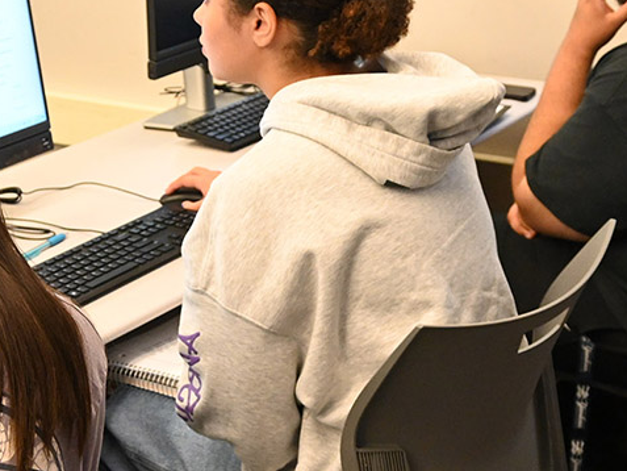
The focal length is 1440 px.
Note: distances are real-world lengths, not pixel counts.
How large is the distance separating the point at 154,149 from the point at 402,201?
1.14 m

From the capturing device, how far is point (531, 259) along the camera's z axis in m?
2.52

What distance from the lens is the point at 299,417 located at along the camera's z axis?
1.73 metres

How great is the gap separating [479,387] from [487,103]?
0.33m

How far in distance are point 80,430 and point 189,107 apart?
1508mm

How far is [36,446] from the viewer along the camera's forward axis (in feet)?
4.66

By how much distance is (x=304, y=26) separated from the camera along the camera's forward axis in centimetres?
181

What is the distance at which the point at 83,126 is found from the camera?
3.70 metres

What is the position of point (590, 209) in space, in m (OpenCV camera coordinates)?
(0.45, -0.04, 2.35)

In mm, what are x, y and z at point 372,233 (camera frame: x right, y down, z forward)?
(67, -2, 1642)

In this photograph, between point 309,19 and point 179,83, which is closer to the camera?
point 309,19

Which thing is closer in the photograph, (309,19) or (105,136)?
(309,19)

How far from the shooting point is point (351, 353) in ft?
5.52

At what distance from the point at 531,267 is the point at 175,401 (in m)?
0.84

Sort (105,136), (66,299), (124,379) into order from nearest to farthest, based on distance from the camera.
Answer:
1. (66,299)
2. (124,379)
3. (105,136)

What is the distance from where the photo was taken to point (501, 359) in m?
1.65

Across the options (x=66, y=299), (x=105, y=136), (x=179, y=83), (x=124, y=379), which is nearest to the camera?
(x=66, y=299)

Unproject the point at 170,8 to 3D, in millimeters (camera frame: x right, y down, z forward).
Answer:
(-263, -416, 2625)

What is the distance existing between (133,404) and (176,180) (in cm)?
54

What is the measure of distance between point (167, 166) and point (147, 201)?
0.61 ft

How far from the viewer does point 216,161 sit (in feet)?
8.67

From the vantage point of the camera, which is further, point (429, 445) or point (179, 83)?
point (179, 83)

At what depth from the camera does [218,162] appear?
8.63 feet
